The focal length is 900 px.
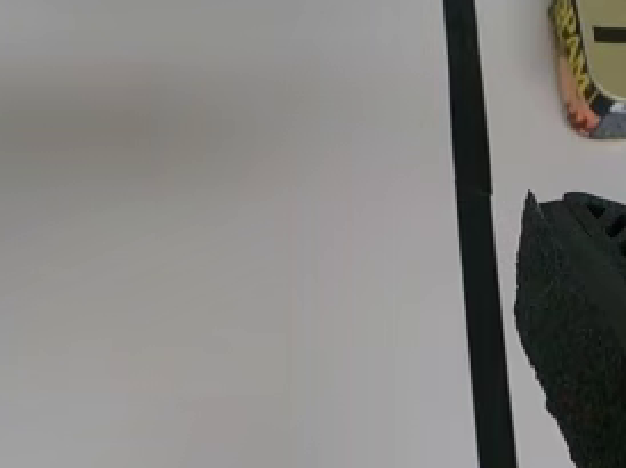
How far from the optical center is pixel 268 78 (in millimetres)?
498

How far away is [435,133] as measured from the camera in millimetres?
492

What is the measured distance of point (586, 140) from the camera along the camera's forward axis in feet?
1.62

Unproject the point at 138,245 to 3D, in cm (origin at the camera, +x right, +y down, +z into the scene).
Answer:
(-9.0, 0.5, 46.1)

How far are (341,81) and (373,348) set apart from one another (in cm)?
15.1

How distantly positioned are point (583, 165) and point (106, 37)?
0.28 meters

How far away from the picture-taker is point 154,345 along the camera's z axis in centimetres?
44.3

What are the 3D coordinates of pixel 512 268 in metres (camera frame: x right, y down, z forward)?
(0.102, 0.017, 0.467)

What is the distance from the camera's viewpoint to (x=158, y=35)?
1.657 ft

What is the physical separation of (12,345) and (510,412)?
24.3 cm

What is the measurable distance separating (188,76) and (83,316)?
145mm

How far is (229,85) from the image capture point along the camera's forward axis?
0.50 m

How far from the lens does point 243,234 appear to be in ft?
1.53

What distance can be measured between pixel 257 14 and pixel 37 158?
0.15 metres

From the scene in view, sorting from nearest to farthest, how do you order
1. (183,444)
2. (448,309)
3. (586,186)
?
(183,444)
(448,309)
(586,186)

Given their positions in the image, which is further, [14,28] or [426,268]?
[14,28]

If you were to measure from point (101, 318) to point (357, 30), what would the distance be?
21.6cm

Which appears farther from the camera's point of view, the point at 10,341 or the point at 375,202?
the point at 375,202

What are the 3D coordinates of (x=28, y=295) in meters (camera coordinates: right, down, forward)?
(-0.143, 0.030, 0.448)

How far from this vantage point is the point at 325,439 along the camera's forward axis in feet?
1.42

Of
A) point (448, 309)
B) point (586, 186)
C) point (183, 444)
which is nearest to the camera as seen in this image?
point (183, 444)

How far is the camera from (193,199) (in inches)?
18.53

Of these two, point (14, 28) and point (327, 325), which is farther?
point (14, 28)
